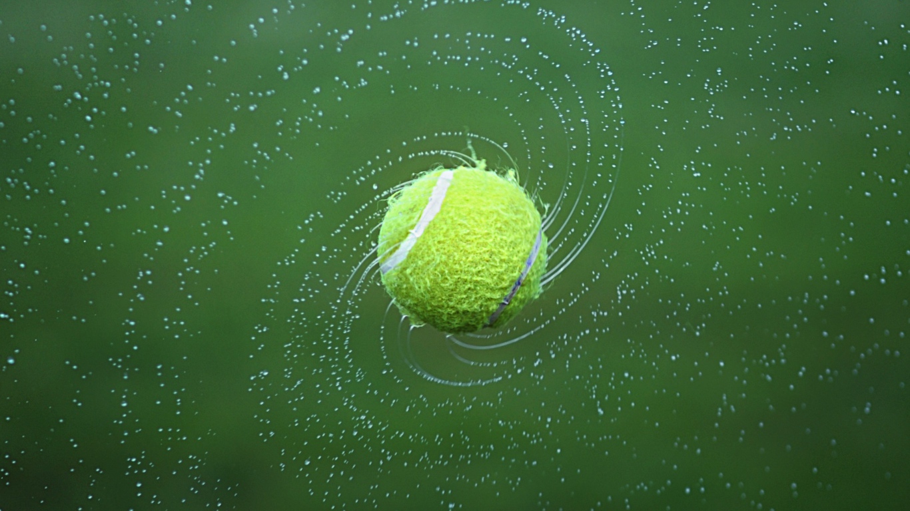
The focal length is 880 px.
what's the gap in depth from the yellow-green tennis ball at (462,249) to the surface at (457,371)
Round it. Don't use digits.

Three inches

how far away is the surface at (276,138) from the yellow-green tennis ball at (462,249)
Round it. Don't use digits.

Four inches

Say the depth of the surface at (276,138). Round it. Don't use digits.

Fifteen inches

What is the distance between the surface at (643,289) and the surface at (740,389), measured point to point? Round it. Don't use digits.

Three inches

